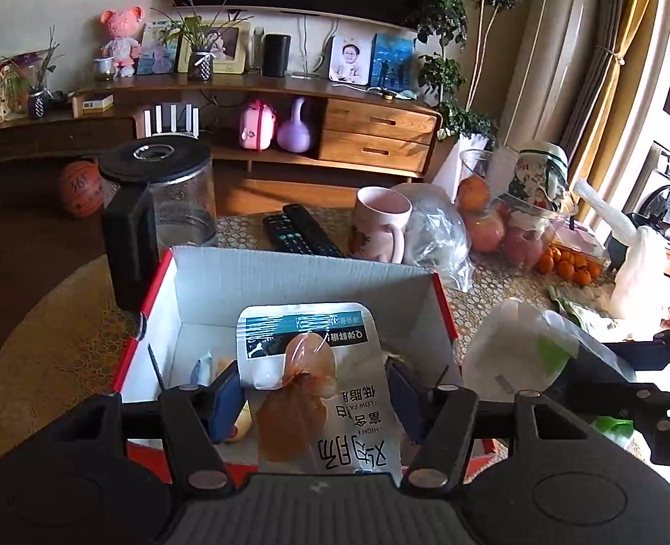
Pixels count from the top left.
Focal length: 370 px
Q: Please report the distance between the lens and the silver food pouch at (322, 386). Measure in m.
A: 0.143 m
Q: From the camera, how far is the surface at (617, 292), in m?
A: 0.556 m
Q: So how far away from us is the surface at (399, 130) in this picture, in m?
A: 1.587 m
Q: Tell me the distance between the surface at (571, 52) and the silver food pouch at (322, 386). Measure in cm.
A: 191.2 cm
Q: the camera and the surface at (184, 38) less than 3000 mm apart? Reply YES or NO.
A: YES
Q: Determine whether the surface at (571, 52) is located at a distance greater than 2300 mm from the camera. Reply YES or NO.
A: NO
